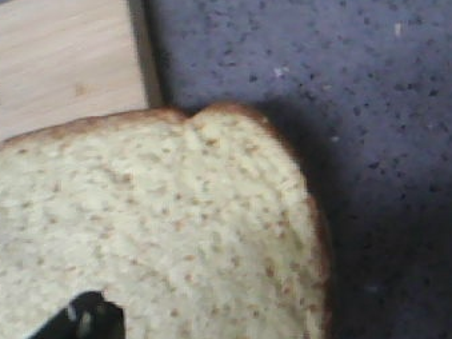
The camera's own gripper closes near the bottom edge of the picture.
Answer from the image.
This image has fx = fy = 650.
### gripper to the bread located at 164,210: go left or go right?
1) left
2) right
1

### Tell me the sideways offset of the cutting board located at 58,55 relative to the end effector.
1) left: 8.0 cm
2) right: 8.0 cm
1

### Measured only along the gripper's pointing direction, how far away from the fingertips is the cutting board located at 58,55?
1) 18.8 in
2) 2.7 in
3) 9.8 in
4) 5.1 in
4

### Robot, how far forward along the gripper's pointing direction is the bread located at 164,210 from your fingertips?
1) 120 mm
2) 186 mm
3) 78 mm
3

